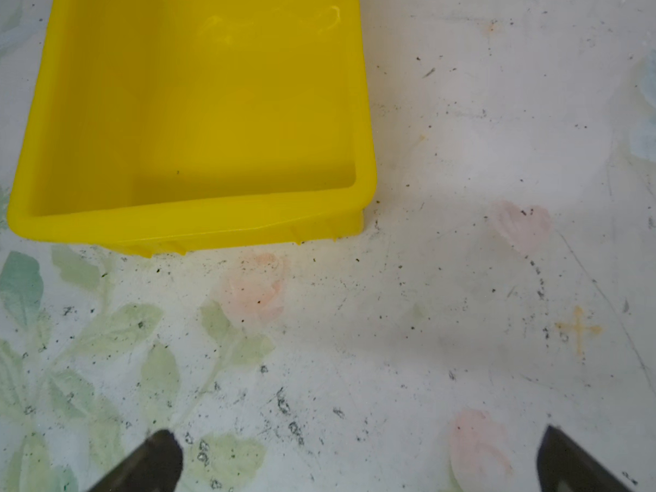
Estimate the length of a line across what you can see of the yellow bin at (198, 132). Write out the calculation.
True size ≈ 17.7 cm
Edges: (39, 75), (364, 75)
Apparent size = 364 - 39 = 325 px
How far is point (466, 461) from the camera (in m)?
0.202
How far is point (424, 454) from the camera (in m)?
0.204
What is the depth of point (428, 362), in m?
0.216
